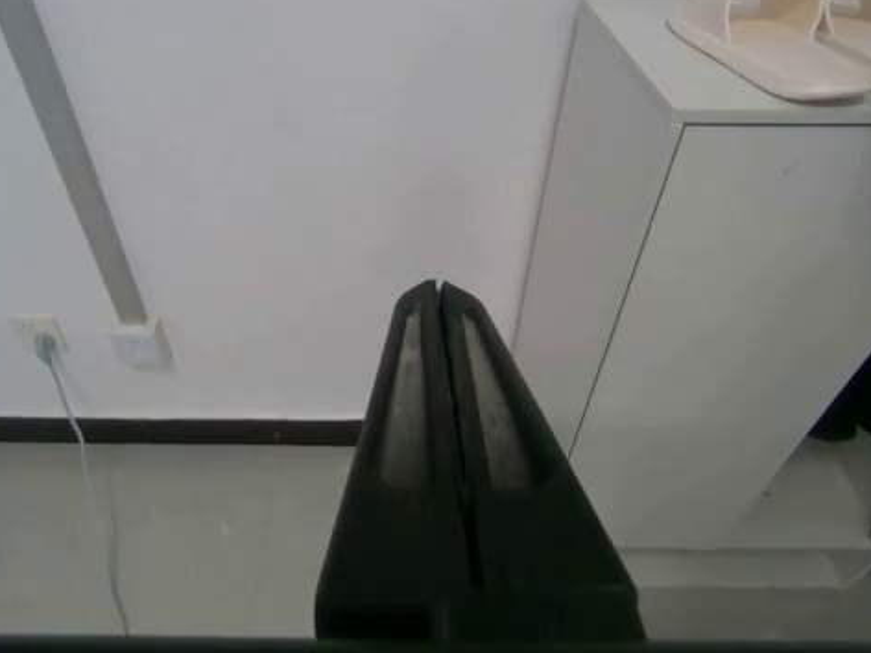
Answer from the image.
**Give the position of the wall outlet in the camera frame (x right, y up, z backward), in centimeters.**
(-30.2, -1.3, -74.2)

